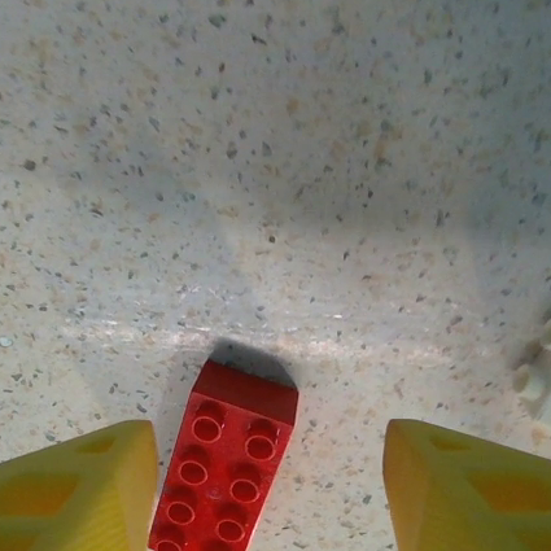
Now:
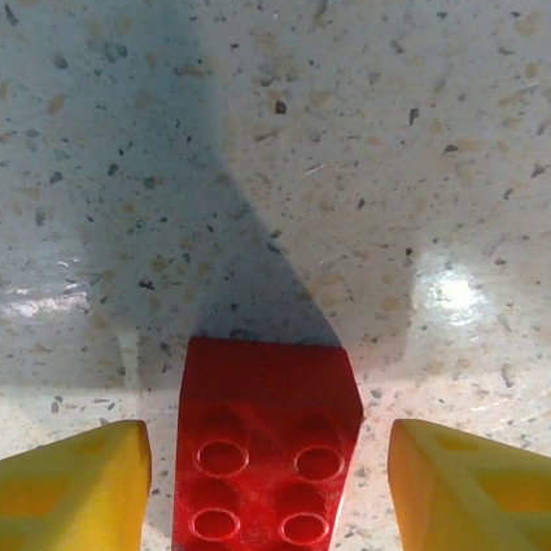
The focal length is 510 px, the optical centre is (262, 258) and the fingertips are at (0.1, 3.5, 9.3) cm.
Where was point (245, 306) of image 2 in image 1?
[237, 348]
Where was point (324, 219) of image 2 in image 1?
[289, 304]
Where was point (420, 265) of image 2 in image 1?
[346, 343]
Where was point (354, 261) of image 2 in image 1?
[305, 333]
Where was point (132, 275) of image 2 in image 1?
[175, 317]
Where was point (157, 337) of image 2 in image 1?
[182, 357]
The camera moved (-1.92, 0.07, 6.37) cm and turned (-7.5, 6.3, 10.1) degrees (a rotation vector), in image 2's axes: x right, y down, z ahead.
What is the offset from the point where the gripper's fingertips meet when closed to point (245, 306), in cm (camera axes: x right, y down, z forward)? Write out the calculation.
In image 1: (237, 348)
Lens distortion: small
Corrected for the turn = (237, 348) rotated by (7.5, -6.3, -10.1) degrees = (192, 289)
Disparity in x = 192 - 245 = -53 px
Pixels from centre = 192 - 262 = -70 px
Depth = (focal length × move right - pixels from centre × move ahead) / disparity = (510 × (-1.92) - (-70) × 6.37) / (-53) = (-979.2 - (-445.9)) / (-53) = -533.3 / (-53) = 10.1 cm
Right of the camera = (x - centre x) × depth / focal length = (245 - 262) × 10.1 / 510 = -0.3 cm
Down from the camera = (y - centre y) × depth / focal length = (306 - 258) × 10.1 / 510 = 1.0 cm
From the fingertips = (right, down, depth) - fingertips = (-0.3, 1.0, 10.1) - (0.1, 3.5, 9.3) = (-0.4, -2.5, 0.8) cm
Would closing now pinch that exact spot? no
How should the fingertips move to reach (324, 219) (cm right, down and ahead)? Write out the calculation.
In image 1: (289, 304)
Lens distortion: small
Corrected for the turn = (289, 304) rotated by (7.5, -6.3, -10.1) degrees = (235, 237)
Disparity in x = 235 - 324 = -89 px
Pixels from centre = 235 - 262 = -27 px
Depth = (focal length × move right - pixels from centre × move ahead) / disparity = (510 × (-1.92) - (-27) × 6.37) / (-89) = (-979.2 - (-171.99)) / (-89) = -807.21 / (-89) = 9.1 cm
Right of the camera = (x - centre x) × depth / focal length = (324 - 262) × 9.1 / 510 = 1.1 cm
Down from the camera = (y - centre y) × depth / focal length = (219 - 258) × 9.1 / 510 = -0.7 cm
From the fingertips = (right, down, depth) - fingertips = (1.1, -0.7, 9.1) - (0.1, 3.5, 9.3) = (1.0, -4.2, -0.2) cm
Would closing now pinch that exact spot? no
